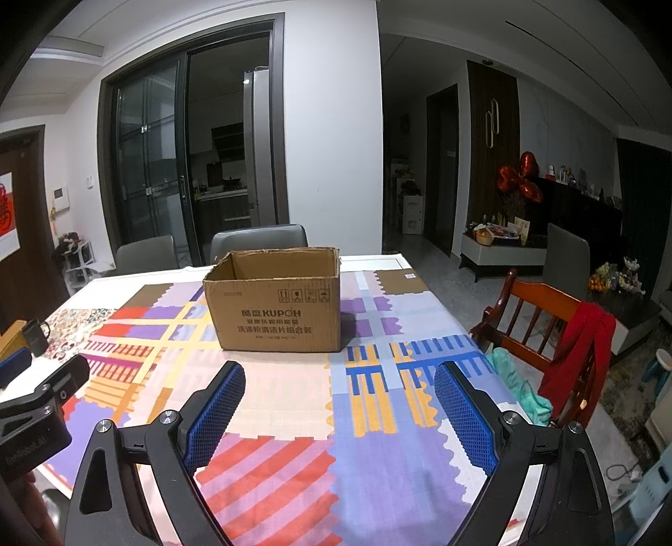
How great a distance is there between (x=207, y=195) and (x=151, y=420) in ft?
12.38

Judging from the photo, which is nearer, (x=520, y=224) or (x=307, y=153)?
(x=307, y=153)

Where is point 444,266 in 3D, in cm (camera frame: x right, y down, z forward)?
(115.6, -25.2, 268.3)

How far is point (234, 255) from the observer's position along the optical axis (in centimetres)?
52.1

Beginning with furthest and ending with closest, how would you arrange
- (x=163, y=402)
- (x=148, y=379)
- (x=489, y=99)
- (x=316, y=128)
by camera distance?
(x=489, y=99), (x=316, y=128), (x=148, y=379), (x=163, y=402)

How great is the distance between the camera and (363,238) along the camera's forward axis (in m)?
1.67

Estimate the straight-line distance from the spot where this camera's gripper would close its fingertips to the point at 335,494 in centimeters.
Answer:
22.5

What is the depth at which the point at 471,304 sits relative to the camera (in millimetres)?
1969

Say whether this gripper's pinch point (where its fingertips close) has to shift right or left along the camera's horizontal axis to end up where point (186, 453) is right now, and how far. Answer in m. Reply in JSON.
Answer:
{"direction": "left", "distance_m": 0.045}

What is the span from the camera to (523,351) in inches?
22.21

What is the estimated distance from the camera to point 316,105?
4.107 ft

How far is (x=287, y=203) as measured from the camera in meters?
1.53

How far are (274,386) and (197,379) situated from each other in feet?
0.49

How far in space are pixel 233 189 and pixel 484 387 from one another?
3.88 metres

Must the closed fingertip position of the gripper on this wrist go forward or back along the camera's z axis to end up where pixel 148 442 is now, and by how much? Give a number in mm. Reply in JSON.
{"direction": "back", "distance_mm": 78}

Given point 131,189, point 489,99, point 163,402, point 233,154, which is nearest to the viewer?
point 163,402

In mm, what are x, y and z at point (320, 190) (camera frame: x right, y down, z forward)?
(-120, -608, 1505)

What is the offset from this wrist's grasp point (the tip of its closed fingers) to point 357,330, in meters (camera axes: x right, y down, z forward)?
(0.035, 0.047, 0.393)

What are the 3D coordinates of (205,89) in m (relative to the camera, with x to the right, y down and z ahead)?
(-1.849, -2.758, 2.401)

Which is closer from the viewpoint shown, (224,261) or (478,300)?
(224,261)

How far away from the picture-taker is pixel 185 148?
1350 mm

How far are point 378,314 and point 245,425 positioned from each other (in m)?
0.37

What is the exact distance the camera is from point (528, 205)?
6.925 ft

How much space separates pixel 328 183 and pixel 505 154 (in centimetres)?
202.2

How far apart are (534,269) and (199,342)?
122.33 inches

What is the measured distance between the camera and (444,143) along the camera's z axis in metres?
2.73

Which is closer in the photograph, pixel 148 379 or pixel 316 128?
pixel 148 379
